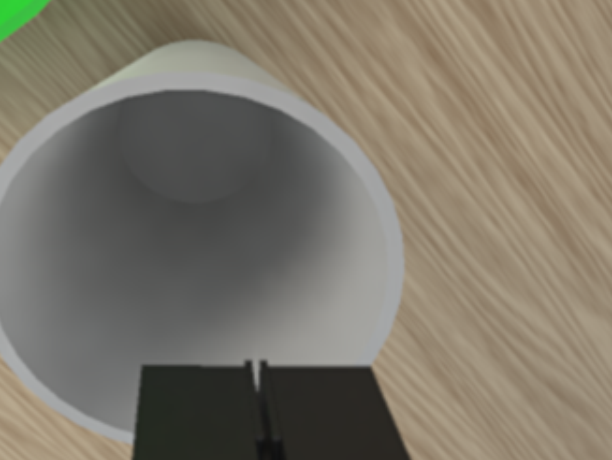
How far is the cup at <182, 236> located from the surface at <4, 326>, in inches? Format: JSON

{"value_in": 3.4}

Which is farther from the spot the photo was taken from, the surface at <605, 376> or the cup at <182, 236>? Format: JSON

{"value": "surface at <605, 376>"}

Not the pixel distance, the real one: how far is the surface at <4, 94> from the surface at <476, 167>, in inches? Format: JSON

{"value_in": 6.3}

between the surface at <4, 326> and the surface at <607, 17> which is further from camera
Format: JSON

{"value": "surface at <607, 17>"}

camera to the surface at <146, 354> distance pls
(in inches) Format: JSON

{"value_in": 6.3}

Need depth of the surface at <4, 94> from the camera. (in inches) Format: JSON

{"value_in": 8.1}

